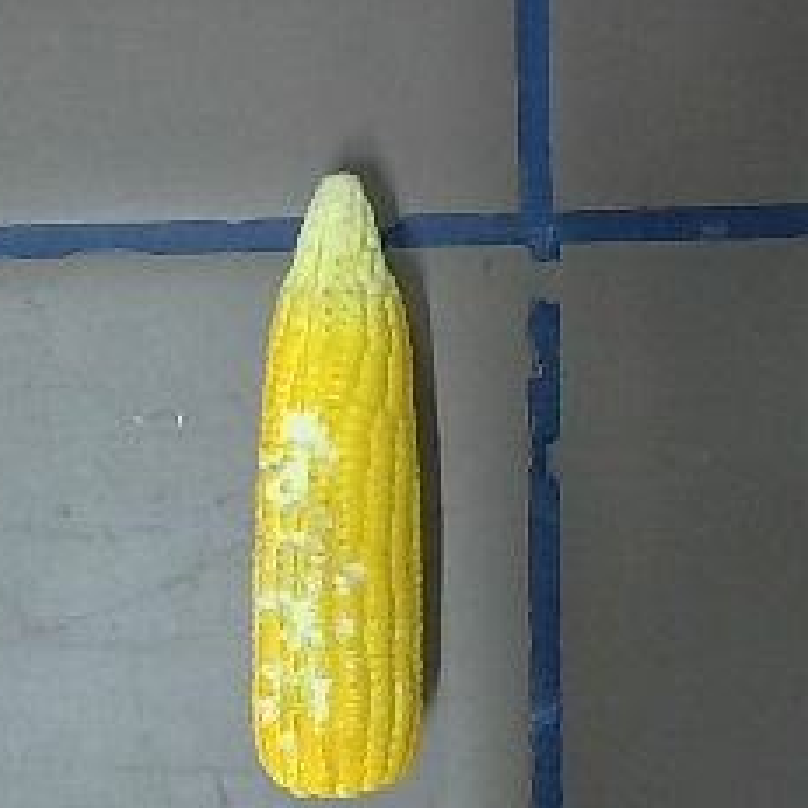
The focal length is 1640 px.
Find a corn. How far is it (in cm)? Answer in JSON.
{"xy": [334, 505], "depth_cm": 46.4}
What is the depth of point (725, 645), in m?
0.524
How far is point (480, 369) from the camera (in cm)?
50.7
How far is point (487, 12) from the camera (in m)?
0.484
